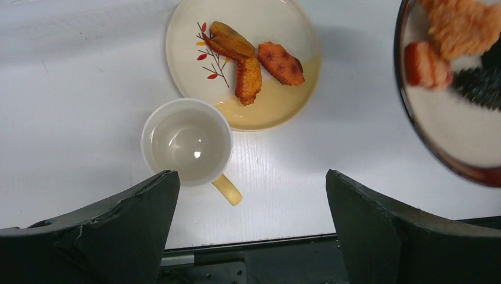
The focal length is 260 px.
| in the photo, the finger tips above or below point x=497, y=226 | above |
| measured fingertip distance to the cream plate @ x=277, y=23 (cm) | 28.2 |
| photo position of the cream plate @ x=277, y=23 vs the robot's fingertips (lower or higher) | higher |
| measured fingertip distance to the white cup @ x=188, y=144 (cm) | 19.1 |
